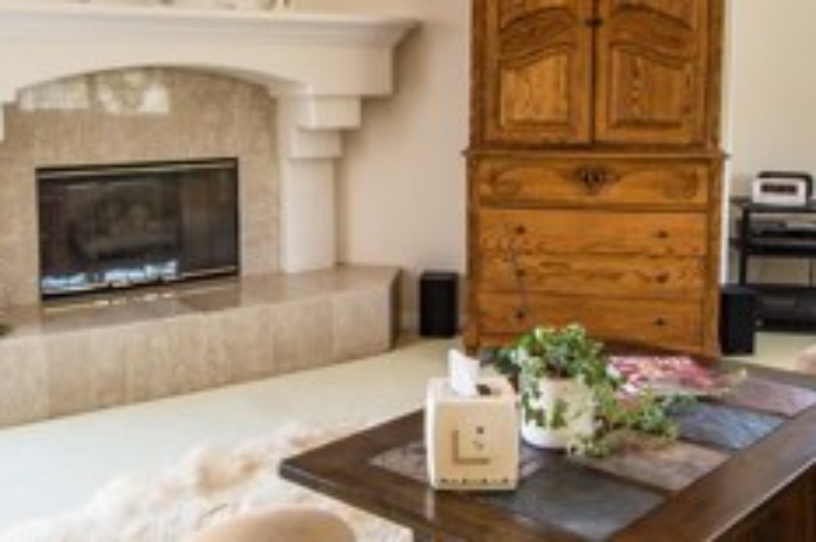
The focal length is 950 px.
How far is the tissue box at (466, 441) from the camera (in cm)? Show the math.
Edge pixels: (491, 377), (491, 492)
Physical span ~ 19.7 cm
Span in pixels = 492 - 377 = 115 px
Depth = focal length * physical span / span in pixels = 950 * 19.7 / 115 = 162.7 cm
